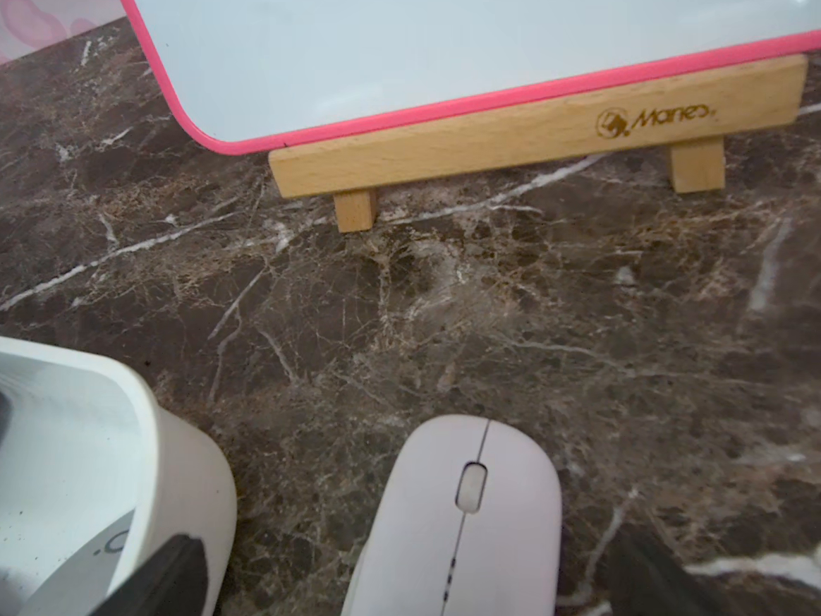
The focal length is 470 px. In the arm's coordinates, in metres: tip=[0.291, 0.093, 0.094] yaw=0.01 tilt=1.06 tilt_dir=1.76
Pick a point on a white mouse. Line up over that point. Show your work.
White mouse: at (449, 605)
Spot straight below the gripper: (456, 580)
Offset right in the picture ≈ -0.002 m
Offset up in the picture ≈ -0.006 m
Picture right, in the arm's axes = (cos(yaw), sin(yaw)) = (cos(0.01), sin(0.01)) = (1.000, 0.010)
Picture up, in the arm's axes = (-sin(yaw), cos(yaw)) = (-0.010, 1.000)
Move = offset right * picture right + offset up * picture up = -0.002 * (1.000, 0.010) + (-0.006) * (-0.010, 1.000) = (-0.002, -0.006) m
Target = tip + move = (0.291, 0.093) + (-0.002, -0.006) = (0.289, 0.087) m
Distance to move = sqrt((-0.002)^2 + (-0.006)^2) = 0.006 m
Already lined up (within 0.02 m)? 0.006 < 0.02, so yes
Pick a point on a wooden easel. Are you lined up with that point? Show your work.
Wooden easel: at (680, 111)
Spot straight below the gripper: (456, 580)
Offset right in the picture ≈ 0.089 m
Offset up in the picture ≈ 0.127 m
Picture right, in the arm's axes = (cos(yaw), sin(yaw)) = (cos(0.01), sin(0.01)) = (1.000, 0.010)
Picture up, in the arm's axes = (-sin(yaw), cos(yaw)) = (-0.010, 1.000)
Move = offset right * picture right + offset up * picture up = 0.089 * (1.000, 0.010) + 0.127 * (-0.010, 1.000) = (0.088, 0.128) m
Target = tip + move = (0.291, 0.093) + (0.088, 0.128) = (0.379, 0.221) m
Distance to move = sqrt(0.088^2 + 0.128^2) = 0.155 m
Lined up (within 0.02 m)? 0.155 >= 0.02, so no
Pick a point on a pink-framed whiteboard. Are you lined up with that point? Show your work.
Pink-framed whiteboard: at (341, 0)
Spot straight below the gripper: (456, 580)
Offset right in the picture ≈ -0.020 m
Offset up in the picture ≈ 0.175 m
Picture right, in the arm's axes = (cos(yaw), sin(yaw)) = (cos(0.01), sin(0.01)) = (1.000, 0.010)
Picture up, in the arm's axes = (-sin(yaw), cos(yaw)) = (-0.010, 1.000)
Move = offset right * picture right + offset up * picture up = -0.020 * (1.000, 0.010) + 0.175 * (-0.010, 1.000) = (-0.022, 0.175) m
Target = tip + move = (0.291, 0.093) + (-0.022, 0.175) = (0.269, 0.268) m
Distance to move = sqrt((-0.022)^2 + 0.175^2) = 0.176 m
Lined up (within 0.02 m)? 0.176 >= 0.02, so no
